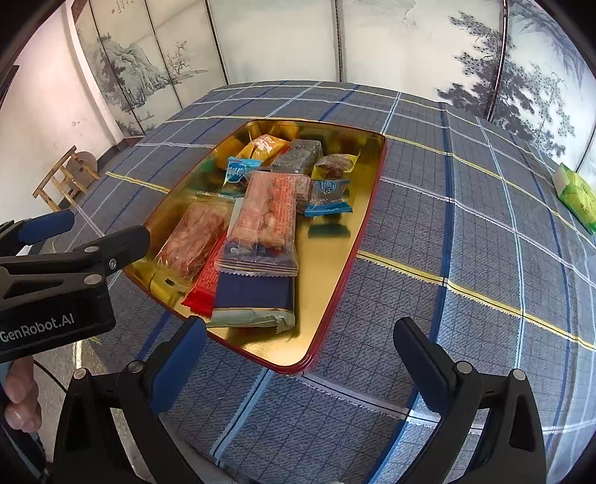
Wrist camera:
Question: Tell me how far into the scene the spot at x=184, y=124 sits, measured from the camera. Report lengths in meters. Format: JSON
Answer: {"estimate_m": 0.426}

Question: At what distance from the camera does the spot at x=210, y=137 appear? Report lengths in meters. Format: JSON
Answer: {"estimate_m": 0.350}

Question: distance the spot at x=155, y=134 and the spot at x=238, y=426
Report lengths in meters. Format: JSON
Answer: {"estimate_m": 0.608}

